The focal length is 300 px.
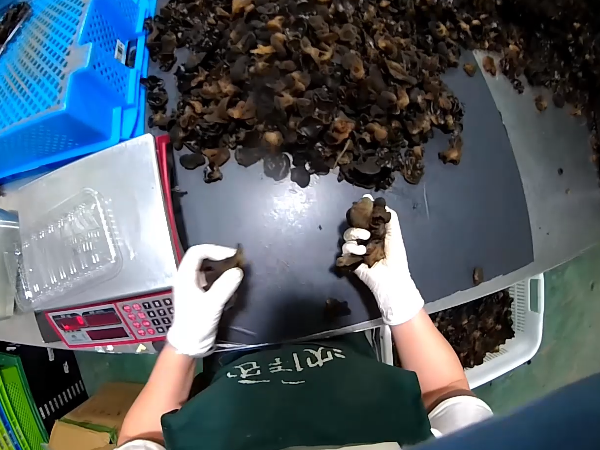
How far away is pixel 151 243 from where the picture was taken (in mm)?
366

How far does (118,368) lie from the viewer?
1.166 meters

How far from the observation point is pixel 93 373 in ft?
3.781

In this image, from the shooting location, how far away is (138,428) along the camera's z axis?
27.0cm

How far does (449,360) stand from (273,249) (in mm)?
313

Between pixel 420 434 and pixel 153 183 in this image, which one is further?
pixel 153 183

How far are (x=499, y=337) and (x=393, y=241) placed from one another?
84.7cm

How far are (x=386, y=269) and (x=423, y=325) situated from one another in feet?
0.305

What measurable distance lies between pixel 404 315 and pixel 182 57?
23.20 inches

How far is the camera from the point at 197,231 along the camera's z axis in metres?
0.472

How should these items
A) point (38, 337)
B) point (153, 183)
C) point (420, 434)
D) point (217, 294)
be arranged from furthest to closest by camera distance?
point (38, 337)
point (153, 183)
point (217, 294)
point (420, 434)

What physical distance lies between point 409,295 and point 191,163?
1.302 feet

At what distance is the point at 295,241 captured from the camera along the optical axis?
47.8cm

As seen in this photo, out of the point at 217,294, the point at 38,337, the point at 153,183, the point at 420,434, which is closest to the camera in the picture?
the point at 420,434

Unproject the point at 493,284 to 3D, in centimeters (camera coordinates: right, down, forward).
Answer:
(38.5, 11.8, 50.3)

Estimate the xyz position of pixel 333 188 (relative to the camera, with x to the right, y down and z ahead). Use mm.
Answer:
(55, -59, 488)

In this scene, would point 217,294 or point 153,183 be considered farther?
point 153,183

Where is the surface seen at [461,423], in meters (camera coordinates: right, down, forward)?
(0.182, 0.215, 0.242)

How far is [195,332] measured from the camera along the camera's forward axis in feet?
0.971

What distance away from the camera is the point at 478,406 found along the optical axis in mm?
268

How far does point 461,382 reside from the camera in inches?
13.13

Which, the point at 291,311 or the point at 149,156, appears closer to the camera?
the point at 149,156

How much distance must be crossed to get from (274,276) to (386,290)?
0.591 ft
